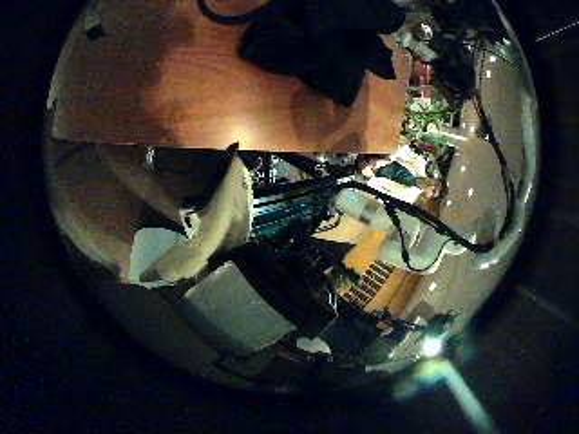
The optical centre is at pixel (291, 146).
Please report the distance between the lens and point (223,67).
It's about 6.1in away.
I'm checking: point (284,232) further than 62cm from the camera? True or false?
false
